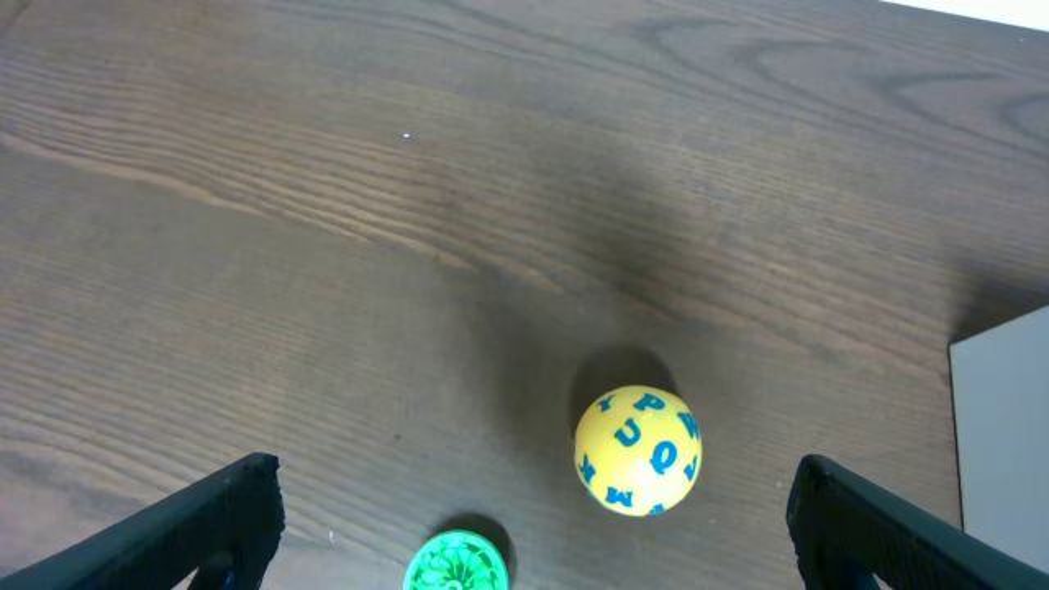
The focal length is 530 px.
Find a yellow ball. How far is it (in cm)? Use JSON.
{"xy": [638, 449], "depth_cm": 25.0}
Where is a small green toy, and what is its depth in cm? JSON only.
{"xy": [456, 562], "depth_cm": 26.5}
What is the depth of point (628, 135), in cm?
40.2
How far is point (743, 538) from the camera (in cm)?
29.4
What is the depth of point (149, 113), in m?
0.410
